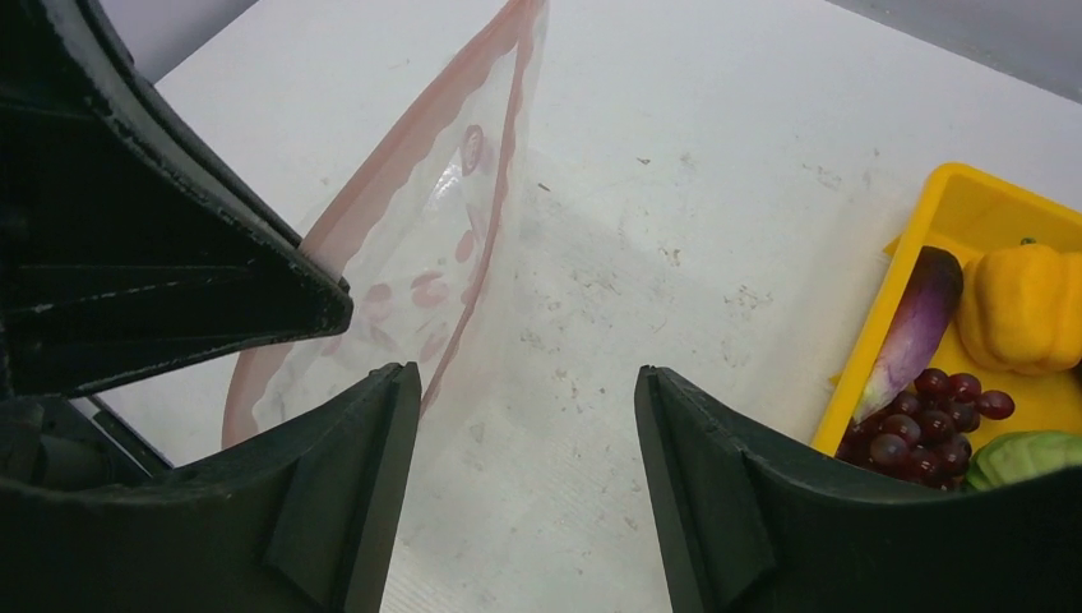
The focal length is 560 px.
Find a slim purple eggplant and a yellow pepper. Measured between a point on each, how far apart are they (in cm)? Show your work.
Slim purple eggplant: pixel (921, 316), depth ≈ 36.8 cm
Yellow pepper: pixel (1020, 312), depth ≈ 36.0 cm
Gap in the image plane ≈ 6.0 cm
Depth gap = 36.8 − 36.0 = 0.8 cm
Total distance = √(gap in the image plane² + depth gap²) = √(6.0² + 0.8²) = 6.1 cm
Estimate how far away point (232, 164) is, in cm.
50.1
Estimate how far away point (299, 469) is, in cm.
7.7
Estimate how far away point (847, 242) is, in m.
0.452
